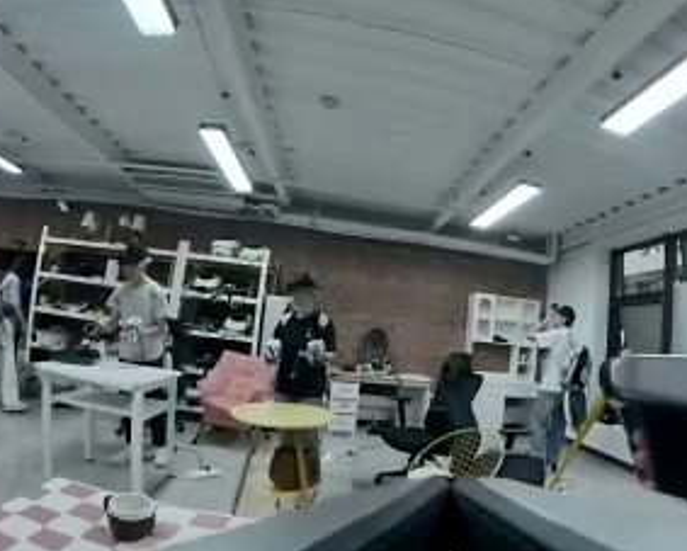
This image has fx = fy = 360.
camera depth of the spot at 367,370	456.7 centimeters
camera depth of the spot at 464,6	160.9 centimeters
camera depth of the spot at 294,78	254.2 centimeters
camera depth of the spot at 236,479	261.7 centimeters
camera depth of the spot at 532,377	456.3 centimeters
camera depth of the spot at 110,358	389.4 centimeters
